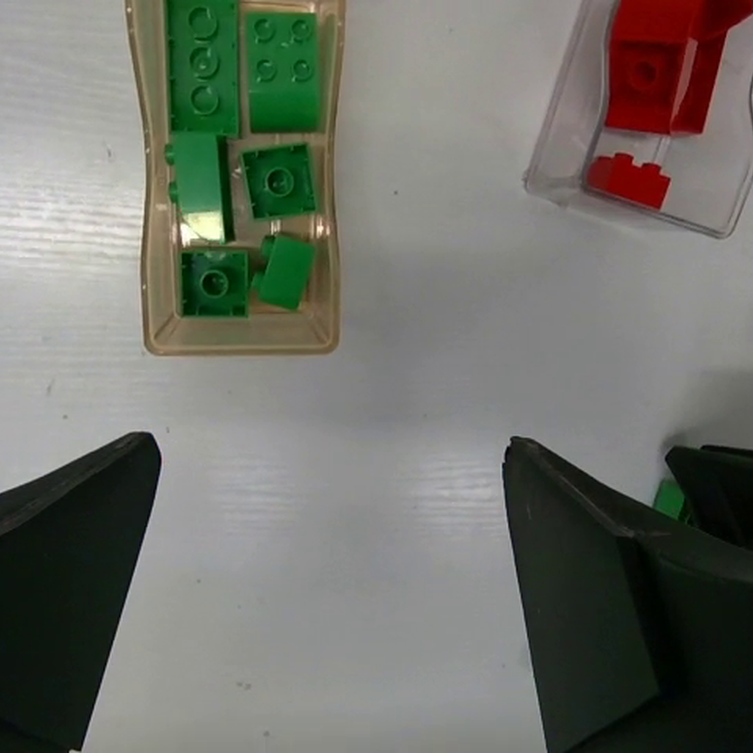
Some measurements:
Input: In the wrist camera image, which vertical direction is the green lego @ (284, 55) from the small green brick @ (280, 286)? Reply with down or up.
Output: up
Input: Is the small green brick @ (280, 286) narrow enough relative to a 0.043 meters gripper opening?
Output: Yes.
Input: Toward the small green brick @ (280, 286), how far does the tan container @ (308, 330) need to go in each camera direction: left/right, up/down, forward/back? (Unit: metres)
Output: left: 0.013, up: 0.020, back: 0.000
